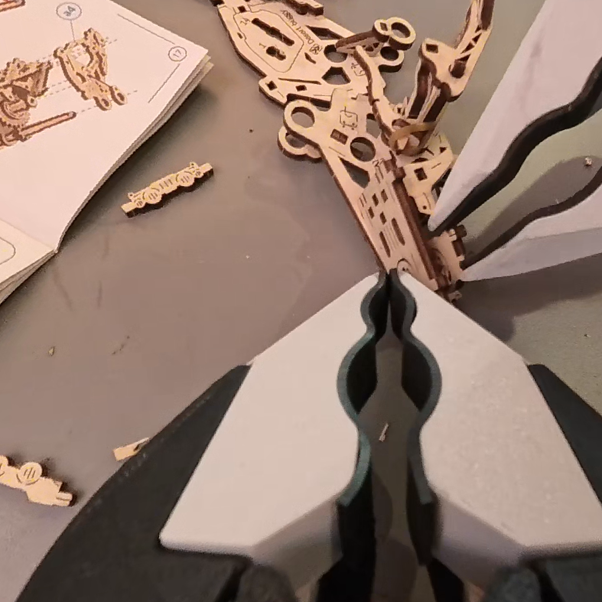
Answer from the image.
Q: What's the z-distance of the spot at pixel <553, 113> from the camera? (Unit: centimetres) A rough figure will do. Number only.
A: 11
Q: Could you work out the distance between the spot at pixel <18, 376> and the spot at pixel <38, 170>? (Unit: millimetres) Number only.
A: 65
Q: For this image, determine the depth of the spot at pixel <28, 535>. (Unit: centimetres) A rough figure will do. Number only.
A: 14
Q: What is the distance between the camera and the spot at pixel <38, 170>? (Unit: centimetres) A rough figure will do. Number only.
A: 17
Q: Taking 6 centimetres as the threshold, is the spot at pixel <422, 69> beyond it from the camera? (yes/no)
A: yes
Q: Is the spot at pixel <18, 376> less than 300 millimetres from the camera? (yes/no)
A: yes
